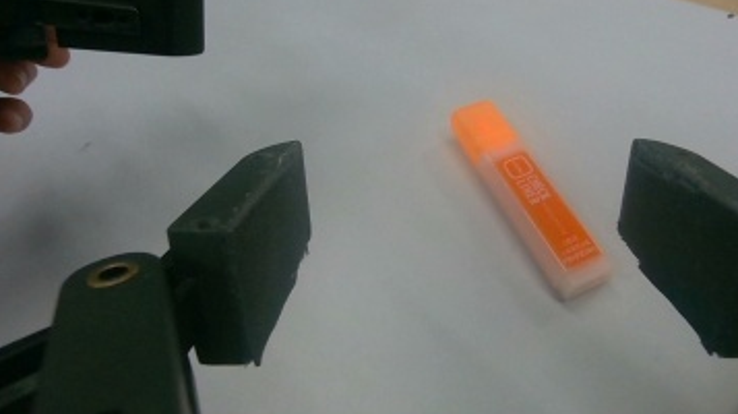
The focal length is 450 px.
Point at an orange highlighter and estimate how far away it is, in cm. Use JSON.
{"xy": [567, 251], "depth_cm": 18.7}
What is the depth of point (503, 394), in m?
0.167
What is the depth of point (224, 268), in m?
0.067
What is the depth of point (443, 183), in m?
0.238
